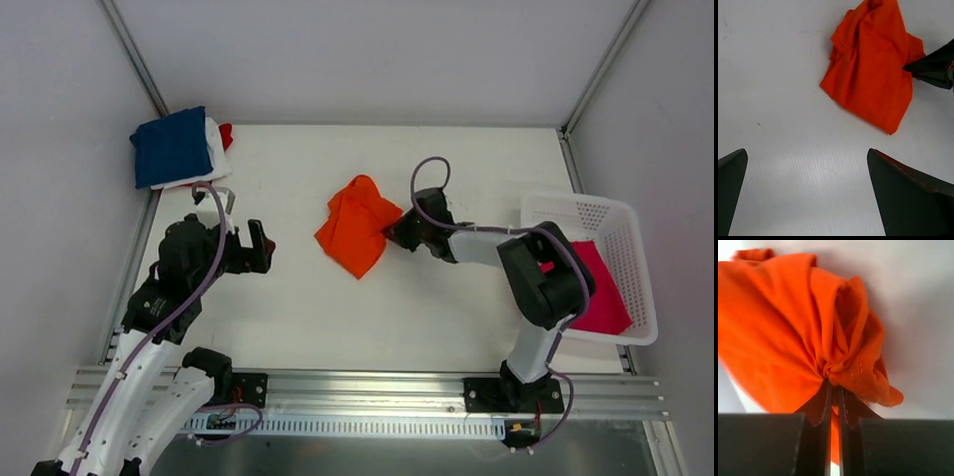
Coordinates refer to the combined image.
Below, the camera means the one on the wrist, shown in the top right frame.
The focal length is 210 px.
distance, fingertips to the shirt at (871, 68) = 26.3 cm
